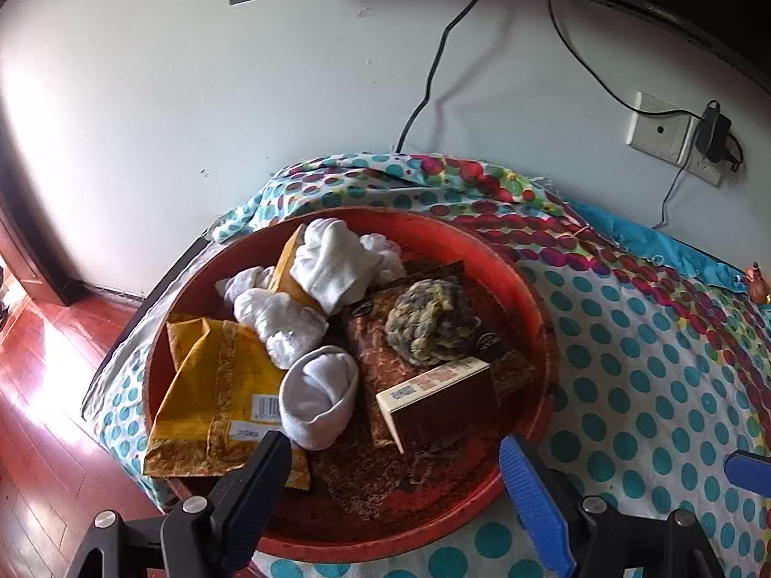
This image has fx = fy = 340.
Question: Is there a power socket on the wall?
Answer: Yes, there is a white power socket on the wall with something plugged into it.

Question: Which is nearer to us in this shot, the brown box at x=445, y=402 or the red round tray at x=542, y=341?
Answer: The brown box.

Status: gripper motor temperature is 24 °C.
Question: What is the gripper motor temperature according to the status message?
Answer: 24 °C

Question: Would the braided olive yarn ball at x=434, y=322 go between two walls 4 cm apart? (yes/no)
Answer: No.

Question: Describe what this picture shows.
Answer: A gripper is held over a red container of packets, a small box and bundled white fabric items, which sits on a patterned cloth near a pale wall.

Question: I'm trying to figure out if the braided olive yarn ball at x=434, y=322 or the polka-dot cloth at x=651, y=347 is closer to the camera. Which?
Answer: The braided olive yarn ball.

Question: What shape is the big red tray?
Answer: The big red tray is round.

